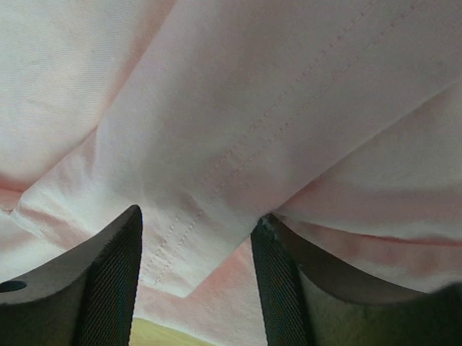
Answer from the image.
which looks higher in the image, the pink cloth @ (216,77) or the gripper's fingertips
the pink cloth @ (216,77)
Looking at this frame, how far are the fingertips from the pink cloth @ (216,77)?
0.055 m
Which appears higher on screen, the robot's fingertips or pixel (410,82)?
pixel (410,82)
